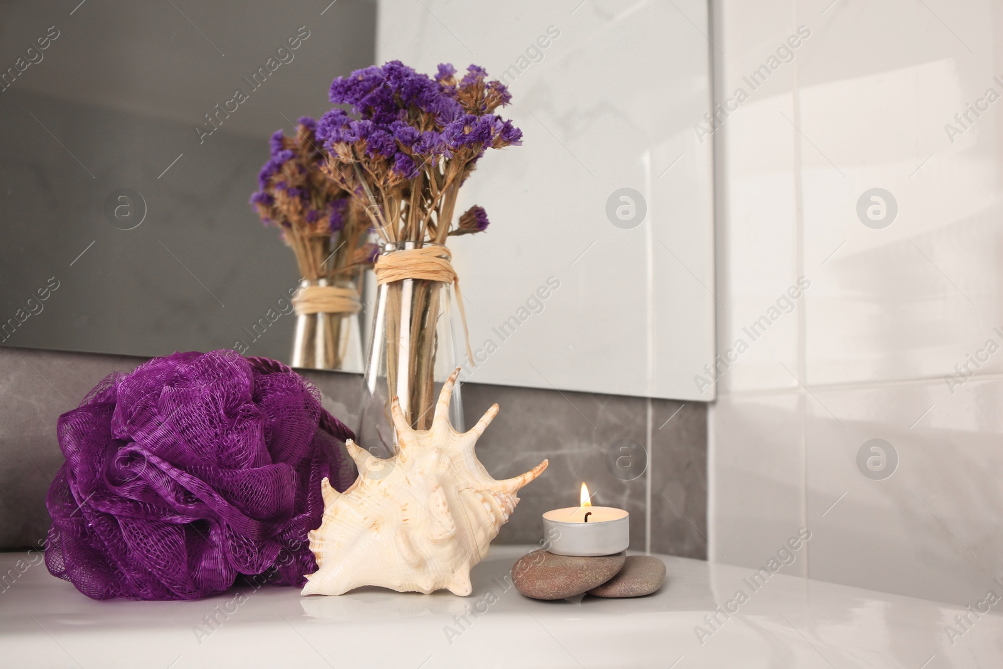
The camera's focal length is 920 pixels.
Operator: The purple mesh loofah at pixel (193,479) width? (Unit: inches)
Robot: roughly 5.1 in
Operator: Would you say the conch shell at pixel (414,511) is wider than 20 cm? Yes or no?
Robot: no
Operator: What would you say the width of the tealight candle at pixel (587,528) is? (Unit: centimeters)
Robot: roughly 3.8 cm
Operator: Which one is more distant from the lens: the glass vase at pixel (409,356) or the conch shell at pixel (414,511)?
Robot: the glass vase
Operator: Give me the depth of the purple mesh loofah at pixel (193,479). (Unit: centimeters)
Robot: roughly 36.8 cm
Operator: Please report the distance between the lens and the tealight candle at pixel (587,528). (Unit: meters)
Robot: roughly 0.405 m
